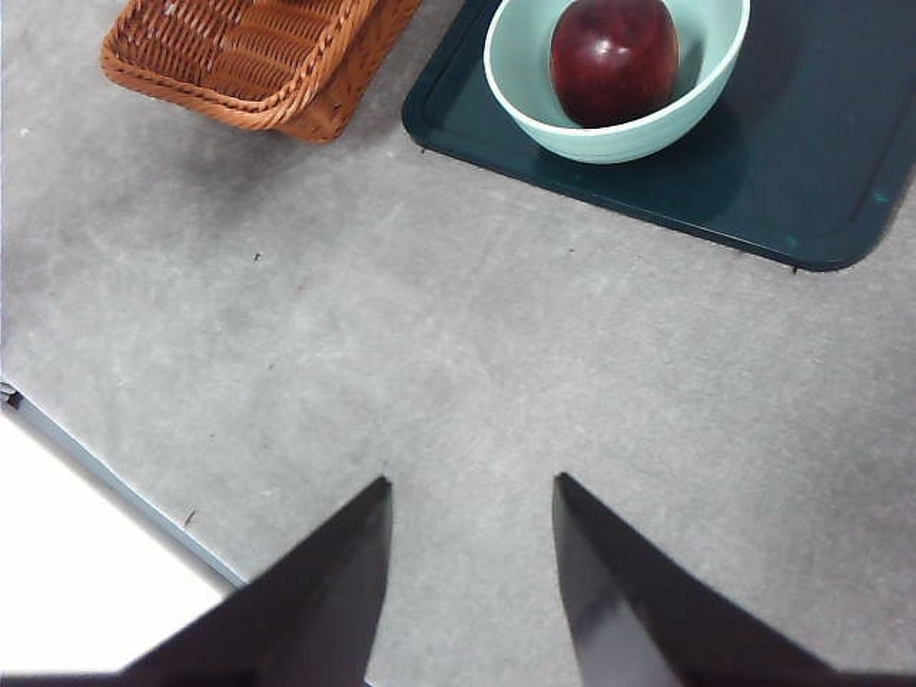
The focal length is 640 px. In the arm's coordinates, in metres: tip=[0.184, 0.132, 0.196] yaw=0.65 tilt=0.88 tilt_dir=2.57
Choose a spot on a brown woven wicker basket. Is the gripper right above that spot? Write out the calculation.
Brown woven wicker basket: pixel (226, 63)
Going straight down, the gripper lands at: (624, 579)
Error right in the picture ≈ -0.242 m
Error up in the picture ≈ 0.349 m
Picture right, in the arm's axes = (cos(yaw), sin(yaw)) = (cos(0.65), sin(0.65)) = (0.796, 0.605)
Picture up, in the arm's axes = (-sin(yaw), cos(yaw)) = (-0.605, 0.796)
Move = error right × picture right + error up × picture up = -0.242 × (0.796, 0.605) + 0.349 × (-0.605, 0.796) = (-0.404, 0.131) m
New position = tip + move = (0.184, 0.132) + (-0.404, 0.131) = (-0.220, 0.263) m
Length of the move = √((-0.404)² + 0.131²) = 0.425 m
Lined up (within 0.02 m)? 0.425 ≥ 0.02, so no
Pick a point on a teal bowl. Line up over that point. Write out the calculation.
Teal bowl: pixel (710, 27)
Going straight down, the gripper lands at: (624, 579)
Error right in the picture ≈ 0.070 m
Error up in the picture ≈ 0.242 m
Picture right, in the arm's axes = (cos(yaw), sin(yaw)) = (cos(0.65), sin(0.65)) = (0.796, 0.605)
Picture up, in the arm's axes = (-sin(yaw), cos(yaw)) = (-0.605, 0.796)
Move = error right × picture right + error up × picture up = 0.070 × (0.796, 0.605) + 0.242 × (-0.605, 0.796) = (-0.091, 0.235) m
New position = tip + move = (0.184, 0.132) + (-0.091, 0.235) = (0.093, 0.367) m
Length of the move = √((-0.091)² + 0.235²) = 0.252 m
Lined up before the move (within 0.02 m)? 0.252 ≥ 0.02, so no
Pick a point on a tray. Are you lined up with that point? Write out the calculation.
Tray: pixel (793, 172)
Going straight down, the gripper lands at: (624, 579)
Error right in the picture ≈ 0.095 m
Error up in the picture ≈ 0.176 m
Picture right, in the arm's axes = (cos(yaw), sin(yaw)) = (cos(0.65), sin(0.65)) = (0.796, 0.605)
Picture up, in the arm's axes = (-sin(yaw), cos(yaw)) = (-0.605, 0.796)
Move = error right × picture right + error up × picture up = 0.095 × (0.796, 0.605) + 0.176 × (-0.605, 0.796) = (-0.031, 0.198) m
New position = tip + move = (0.184, 0.132) + (-0.031, 0.198) = (0.153, 0.330) m
Length of the move = √((-0.031)² + 0.198²) = 0.200 m
Lined up (within 0.02 m)? 0.200 ≥ 0.02, so no
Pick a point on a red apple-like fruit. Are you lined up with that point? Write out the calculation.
Red apple-like fruit: pixel (611, 46)
Going straight down, the gripper lands at: (624, 579)
Error right in the picture ≈ 0.026 m, after correcting for the viewing angle (in raw pixels, the point is left of the landing spot)
Error up in the picture ≈ 0.218 m
Picture right, in the arm's axes = (cos(yaw), sin(yaw)) = (cos(0.65), sin(0.65)) = (0.796, 0.605)
Picture up, in the arm's axes = (-sin(yaw), cos(yaw)) = (-0.605, 0.796)
Move = error right × picture right + error up × picture up = 0.026 × (0.796, 0.605) + 0.218 × (-0.605, 0.796) = (-0.111, 0.189) m
New position = tip + move = (0.184, 0.132) + (-0.111, 0.189) = (0.073, 0.321) m
Length of the move = √((-0.111)² + 0.189²) = 0.219 m
Lined up (within 0.02 m)? 0.219 ≥ 0.02, so no
